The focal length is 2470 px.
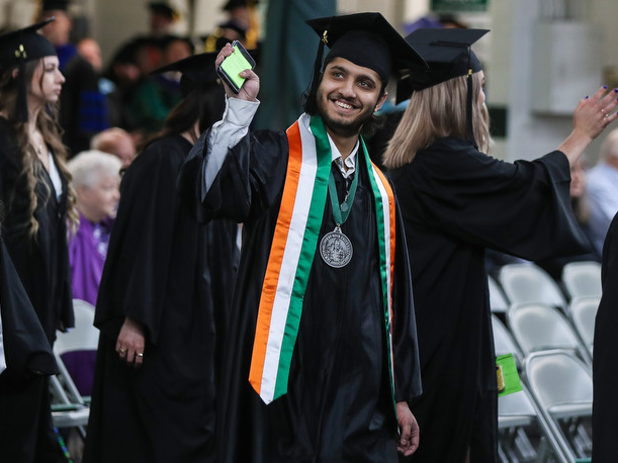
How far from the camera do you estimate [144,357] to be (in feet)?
34.5

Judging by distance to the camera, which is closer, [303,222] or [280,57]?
[303,222]

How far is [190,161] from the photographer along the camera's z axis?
679cm

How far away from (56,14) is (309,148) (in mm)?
11546

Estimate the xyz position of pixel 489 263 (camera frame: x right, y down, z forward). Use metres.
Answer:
(1.27, 0.22, 17.42)

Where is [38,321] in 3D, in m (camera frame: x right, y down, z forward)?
(-1.05, 0.35, 9.61)

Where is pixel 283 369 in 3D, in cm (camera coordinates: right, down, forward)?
(-7, 39, 706)

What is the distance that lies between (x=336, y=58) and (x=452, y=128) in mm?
1690

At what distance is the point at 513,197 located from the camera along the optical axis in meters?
8.95

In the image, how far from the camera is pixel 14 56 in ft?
36.1

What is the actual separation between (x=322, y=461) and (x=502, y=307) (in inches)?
322

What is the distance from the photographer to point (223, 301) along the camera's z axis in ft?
35.3

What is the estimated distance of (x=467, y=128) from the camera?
9.17m

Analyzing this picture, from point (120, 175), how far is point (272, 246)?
5.27 meters

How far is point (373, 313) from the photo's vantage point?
24.5 feet

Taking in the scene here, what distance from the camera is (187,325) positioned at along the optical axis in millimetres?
10514

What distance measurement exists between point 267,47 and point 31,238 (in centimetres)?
284

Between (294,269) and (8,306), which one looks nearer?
(294,269)

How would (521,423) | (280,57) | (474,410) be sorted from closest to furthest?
(474,410) → (521,423) → (280,57)

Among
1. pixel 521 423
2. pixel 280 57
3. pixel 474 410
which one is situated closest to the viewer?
pixel 474 410

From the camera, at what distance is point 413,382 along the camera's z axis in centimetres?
770

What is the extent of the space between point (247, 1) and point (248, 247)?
16714mm

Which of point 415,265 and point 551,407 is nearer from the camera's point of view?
point 415,265
